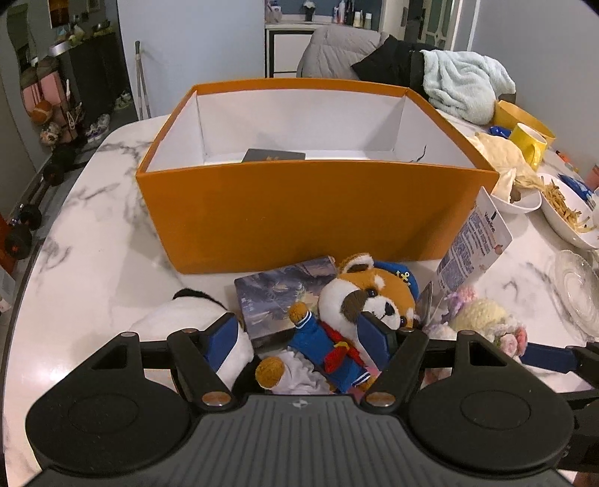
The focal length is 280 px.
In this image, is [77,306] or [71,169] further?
[71,169]

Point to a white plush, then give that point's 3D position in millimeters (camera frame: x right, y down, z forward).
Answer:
(179, 318), at (-72, 38, 149)

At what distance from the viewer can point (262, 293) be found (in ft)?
0.664

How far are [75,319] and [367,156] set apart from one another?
0.389m

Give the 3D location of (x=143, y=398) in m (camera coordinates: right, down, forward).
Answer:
(-0.039, 0.036, 0.054)

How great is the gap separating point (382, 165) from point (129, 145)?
0.416m

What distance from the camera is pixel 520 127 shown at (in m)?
0.363

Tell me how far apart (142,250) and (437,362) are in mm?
267

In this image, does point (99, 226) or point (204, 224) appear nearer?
point (204, 224)

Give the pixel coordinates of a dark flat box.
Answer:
(273,156)

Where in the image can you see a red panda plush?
(369,296)

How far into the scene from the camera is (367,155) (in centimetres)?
35.5

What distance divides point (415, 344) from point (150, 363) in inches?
3.66

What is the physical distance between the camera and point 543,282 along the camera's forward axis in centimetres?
26.2

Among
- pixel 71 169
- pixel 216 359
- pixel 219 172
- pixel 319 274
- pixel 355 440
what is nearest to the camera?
pixel 355 440

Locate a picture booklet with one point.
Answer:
(276, 296)

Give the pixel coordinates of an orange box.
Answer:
(311, 214)

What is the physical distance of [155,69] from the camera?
104.1 centimetres

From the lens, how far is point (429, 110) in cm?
26.5

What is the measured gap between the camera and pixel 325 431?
0.050 meters

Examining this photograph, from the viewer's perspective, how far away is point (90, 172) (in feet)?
1.073

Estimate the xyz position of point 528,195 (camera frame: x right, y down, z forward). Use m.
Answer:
(0.329, -0.084, 0.306)
